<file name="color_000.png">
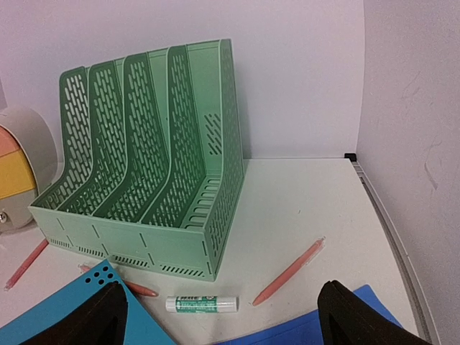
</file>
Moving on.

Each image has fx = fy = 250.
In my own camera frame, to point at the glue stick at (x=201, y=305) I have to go down.
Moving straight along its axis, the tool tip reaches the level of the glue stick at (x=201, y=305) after 98 millimetres.
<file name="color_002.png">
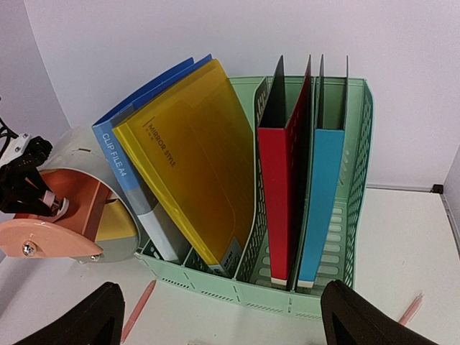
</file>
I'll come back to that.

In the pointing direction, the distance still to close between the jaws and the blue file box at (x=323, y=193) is 96 millimetres.
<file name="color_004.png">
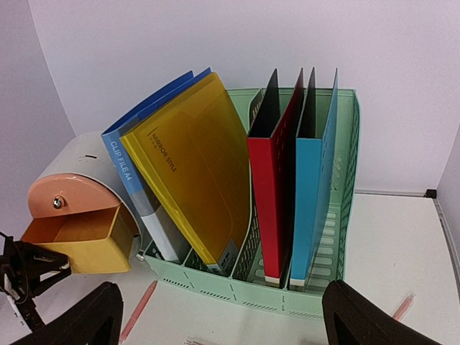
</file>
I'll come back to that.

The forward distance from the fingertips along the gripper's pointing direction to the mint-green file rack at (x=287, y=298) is 138 millimetres.
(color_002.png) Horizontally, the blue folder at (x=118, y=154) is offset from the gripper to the left.
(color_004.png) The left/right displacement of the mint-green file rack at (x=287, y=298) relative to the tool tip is 91 millimetres to the right.
